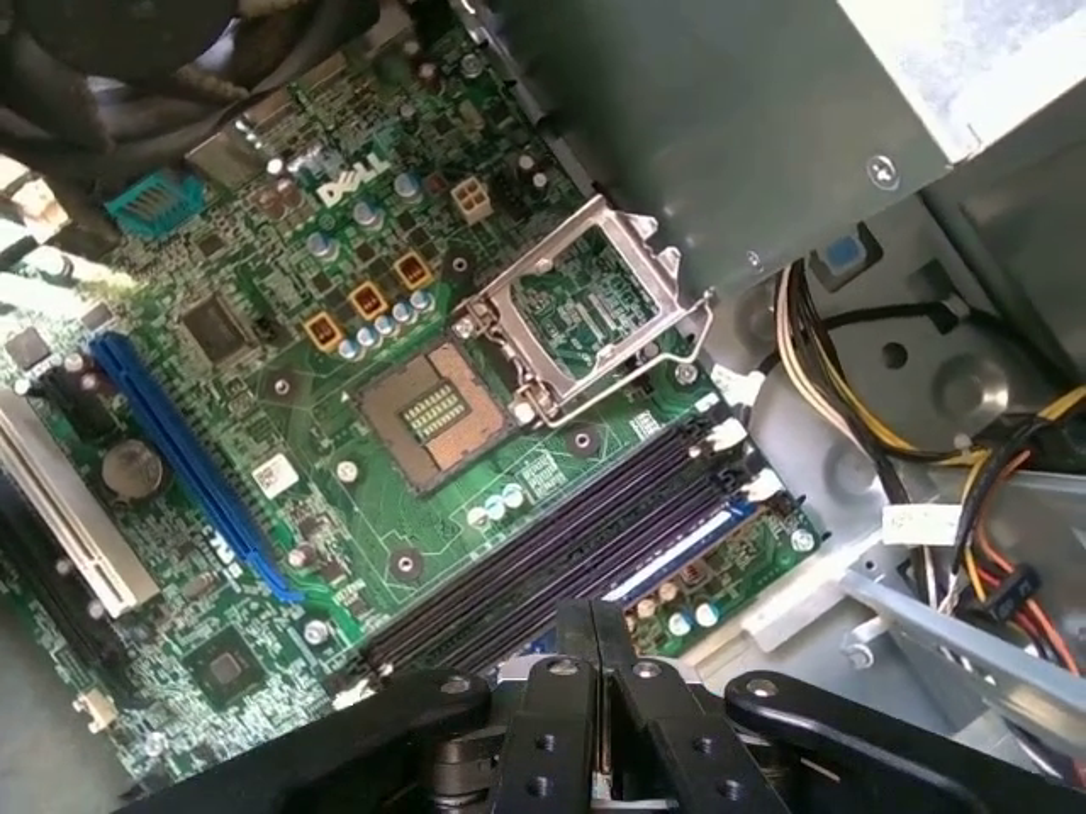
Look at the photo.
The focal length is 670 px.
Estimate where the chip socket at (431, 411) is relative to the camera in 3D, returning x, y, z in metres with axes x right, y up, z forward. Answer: [-0.039, 0.001, 0.234]
